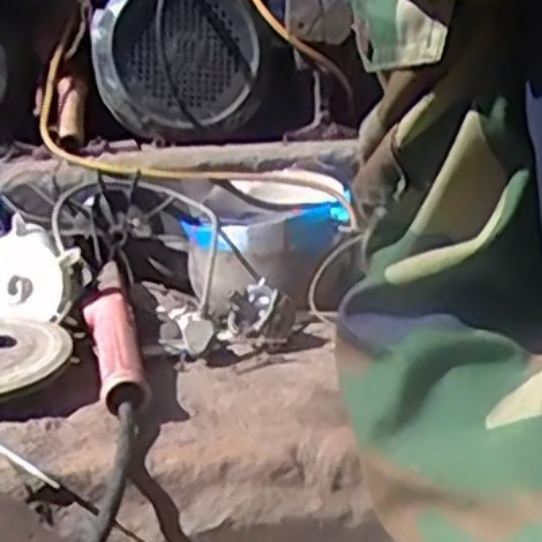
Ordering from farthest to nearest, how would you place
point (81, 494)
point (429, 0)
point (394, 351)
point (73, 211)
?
point (73, 211) > point (81, 494) > point (394, 351) > point (429, 0)

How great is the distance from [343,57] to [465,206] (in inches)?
40.47

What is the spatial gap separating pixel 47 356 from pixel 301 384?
0.741 ft

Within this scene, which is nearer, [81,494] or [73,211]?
[81,494]

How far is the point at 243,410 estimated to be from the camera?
79.3cm

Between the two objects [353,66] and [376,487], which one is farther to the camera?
[353,66]

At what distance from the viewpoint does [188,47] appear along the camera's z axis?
4.251 feet

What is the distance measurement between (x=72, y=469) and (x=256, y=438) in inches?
5.95

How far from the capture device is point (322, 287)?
99.1 centimetres

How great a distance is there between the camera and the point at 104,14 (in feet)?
4.19

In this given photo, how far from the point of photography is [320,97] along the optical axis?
53.67 inches

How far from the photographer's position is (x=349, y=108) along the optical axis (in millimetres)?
1373

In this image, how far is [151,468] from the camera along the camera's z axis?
711 millimetres

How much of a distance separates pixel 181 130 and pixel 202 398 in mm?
631

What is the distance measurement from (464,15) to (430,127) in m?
0.05

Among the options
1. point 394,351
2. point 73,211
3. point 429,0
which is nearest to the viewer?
point 429,0

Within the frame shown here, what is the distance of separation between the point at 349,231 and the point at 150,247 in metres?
0.24

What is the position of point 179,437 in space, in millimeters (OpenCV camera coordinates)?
(-76, 139, 752)

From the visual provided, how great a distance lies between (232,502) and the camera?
2.320 feet

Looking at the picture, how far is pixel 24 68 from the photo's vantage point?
4.542 feet

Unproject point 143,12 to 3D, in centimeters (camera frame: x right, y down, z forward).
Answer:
(-17.3, -35.1, 127.5)

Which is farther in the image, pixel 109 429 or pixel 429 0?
pixel 109 429

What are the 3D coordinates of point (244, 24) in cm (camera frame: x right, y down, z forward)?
(-3.6, -34.7, 131.4)
